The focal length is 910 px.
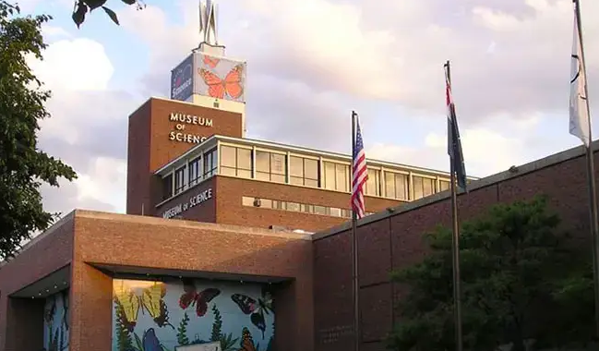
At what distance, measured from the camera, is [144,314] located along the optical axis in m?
43.2

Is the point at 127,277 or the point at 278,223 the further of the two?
the point at 278,223

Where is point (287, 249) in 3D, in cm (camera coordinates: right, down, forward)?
(-60, 370, 4544)

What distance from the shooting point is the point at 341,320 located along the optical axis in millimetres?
43076

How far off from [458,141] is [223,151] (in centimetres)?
4279

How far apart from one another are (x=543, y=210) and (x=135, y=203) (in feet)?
185

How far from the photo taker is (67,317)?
45102 mm

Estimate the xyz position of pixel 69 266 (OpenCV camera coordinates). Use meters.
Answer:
(-10.36, 4.10, 41.04)

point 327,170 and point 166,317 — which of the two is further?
point 327,170

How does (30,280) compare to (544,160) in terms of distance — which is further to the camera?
(30,280)

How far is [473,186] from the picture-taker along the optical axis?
34.9m

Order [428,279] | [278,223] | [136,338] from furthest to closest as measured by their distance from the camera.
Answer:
[278,223] > [136,338] > [428,279]

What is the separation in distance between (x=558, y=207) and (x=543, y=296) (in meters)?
5.63

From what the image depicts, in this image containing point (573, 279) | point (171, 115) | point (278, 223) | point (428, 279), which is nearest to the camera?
point (573, 279)

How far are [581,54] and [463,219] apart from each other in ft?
42.2

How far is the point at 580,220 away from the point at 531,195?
8.98ft

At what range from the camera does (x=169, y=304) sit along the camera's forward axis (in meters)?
44.0

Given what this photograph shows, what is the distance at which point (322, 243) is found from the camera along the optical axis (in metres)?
45.4

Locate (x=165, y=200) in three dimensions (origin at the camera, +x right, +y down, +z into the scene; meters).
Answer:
(-11.07, 2.10, 75.32)

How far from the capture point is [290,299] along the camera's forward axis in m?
45.6

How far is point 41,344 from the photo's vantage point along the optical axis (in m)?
50.9

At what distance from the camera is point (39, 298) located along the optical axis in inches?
2052

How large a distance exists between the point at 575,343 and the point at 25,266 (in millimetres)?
32429
